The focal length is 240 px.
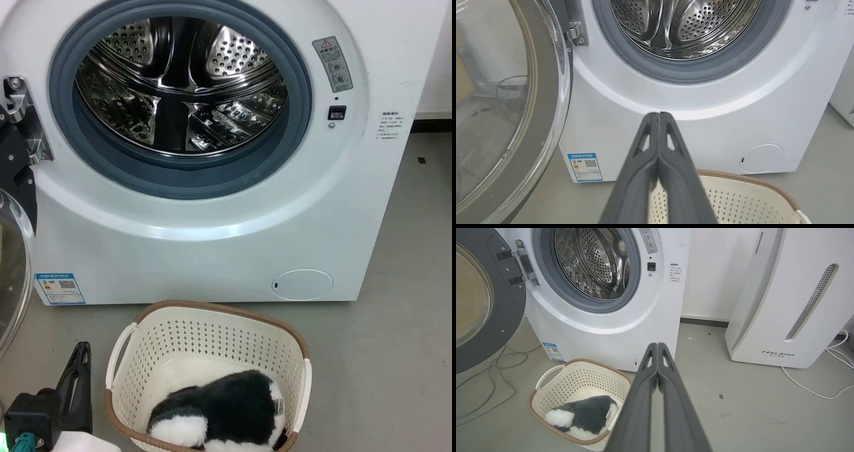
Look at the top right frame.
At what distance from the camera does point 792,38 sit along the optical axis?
17.07 inches

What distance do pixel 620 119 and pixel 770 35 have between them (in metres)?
0.34

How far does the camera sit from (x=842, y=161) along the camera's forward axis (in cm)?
69.5

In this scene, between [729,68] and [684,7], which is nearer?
[729,68]

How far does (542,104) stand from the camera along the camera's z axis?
0.32 m

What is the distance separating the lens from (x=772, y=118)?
1.718ft

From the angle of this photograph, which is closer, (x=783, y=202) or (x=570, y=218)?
(x=783, y=202)

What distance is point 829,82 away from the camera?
0.47m

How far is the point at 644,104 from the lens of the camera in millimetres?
518

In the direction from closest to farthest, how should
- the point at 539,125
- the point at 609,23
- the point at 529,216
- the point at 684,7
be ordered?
the point at 539,125
the point at 609,23
the point at 529,216
the point at 684,7

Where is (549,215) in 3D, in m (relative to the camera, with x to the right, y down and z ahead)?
(-0.270, 0.264, 0.618)

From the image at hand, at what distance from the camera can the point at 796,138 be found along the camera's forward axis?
0.56 m

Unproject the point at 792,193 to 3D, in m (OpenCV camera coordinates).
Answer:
(0.364, 0.217, 0.621)

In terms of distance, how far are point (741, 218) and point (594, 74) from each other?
44.4cm

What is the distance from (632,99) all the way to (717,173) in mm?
239

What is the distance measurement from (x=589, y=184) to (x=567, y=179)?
7.6 cm

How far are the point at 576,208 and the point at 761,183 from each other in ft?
1.50

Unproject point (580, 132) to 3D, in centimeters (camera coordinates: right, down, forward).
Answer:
(-16.8, 4.4, 54.3)

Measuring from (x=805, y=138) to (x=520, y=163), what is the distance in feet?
1.95

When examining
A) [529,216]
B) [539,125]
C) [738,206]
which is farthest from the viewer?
[529,216]

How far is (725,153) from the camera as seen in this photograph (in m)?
0.59

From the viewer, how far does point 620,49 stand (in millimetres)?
449

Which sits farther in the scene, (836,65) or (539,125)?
(836,65)
